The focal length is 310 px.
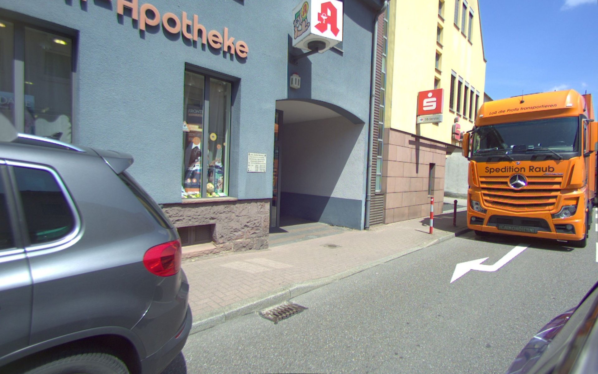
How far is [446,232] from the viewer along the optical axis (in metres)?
8.81

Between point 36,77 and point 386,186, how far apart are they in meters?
8.67

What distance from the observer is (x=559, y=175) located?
7.23m

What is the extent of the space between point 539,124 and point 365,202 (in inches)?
215

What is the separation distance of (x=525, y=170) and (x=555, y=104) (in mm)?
1643

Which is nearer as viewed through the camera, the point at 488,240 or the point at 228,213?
the point at 228,213

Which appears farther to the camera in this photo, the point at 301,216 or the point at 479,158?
the point at 301,216

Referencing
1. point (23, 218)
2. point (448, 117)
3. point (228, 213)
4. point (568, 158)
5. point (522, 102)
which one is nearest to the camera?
point (23, 218)

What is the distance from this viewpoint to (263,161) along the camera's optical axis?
6019 mm

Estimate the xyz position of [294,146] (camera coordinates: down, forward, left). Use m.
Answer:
(-1.21, 10.64, 0.03)

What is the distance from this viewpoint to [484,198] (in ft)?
27.3

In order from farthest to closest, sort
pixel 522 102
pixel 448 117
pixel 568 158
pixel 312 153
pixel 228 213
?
pixel 448 117 → pixel 312 153 → pixel 522 102 → pixel 568 158 → pixel 228 213

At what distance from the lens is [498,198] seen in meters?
8.10

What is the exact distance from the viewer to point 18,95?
359 centimetres

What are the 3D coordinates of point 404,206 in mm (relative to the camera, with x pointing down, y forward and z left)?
(753, 10704, -3784)

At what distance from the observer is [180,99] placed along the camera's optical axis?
475 cm

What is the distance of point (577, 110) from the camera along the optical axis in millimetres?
7243

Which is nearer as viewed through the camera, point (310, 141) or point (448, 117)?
point (310, 141)

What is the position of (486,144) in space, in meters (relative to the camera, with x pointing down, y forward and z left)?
(-1.16, 9.54, -5.93)

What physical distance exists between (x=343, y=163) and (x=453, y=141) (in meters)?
7.57

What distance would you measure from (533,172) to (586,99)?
7.24 ft

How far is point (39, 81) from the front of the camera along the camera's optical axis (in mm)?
3984

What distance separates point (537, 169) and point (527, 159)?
345 mm
